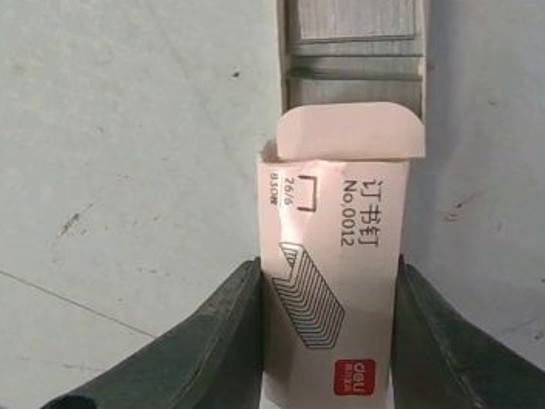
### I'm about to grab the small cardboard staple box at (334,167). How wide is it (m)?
0.027 meters

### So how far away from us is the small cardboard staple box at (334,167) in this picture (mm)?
124 millimeters

